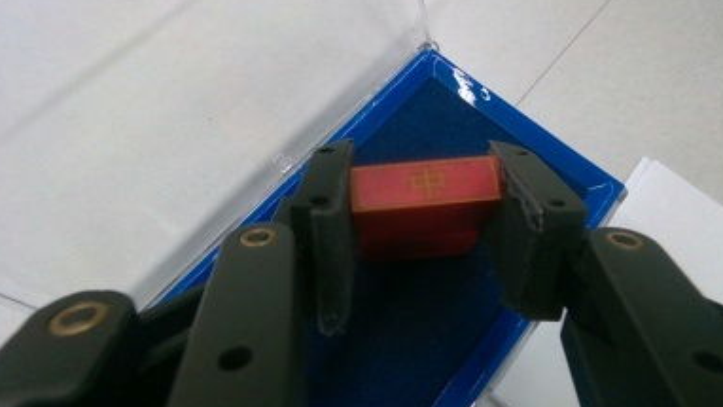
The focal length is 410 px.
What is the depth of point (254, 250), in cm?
7.2
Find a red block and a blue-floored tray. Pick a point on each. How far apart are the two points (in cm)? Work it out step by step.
Red block: at (423, 201), depth ~ 9.4 cm
Blue-floored tray: at (402, 371), depth ~ 11.2 cm
Offset across the image ~ 4.6 cm
Depth offset = 11.2 - 9.4 = 1.8 cm
Total distance = sqrt(offset across the image**2 + depth offset**2) = sqrt(4.6**2 + 1.8**2) = 4.9 cm
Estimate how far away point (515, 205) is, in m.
0.090
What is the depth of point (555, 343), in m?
0.129
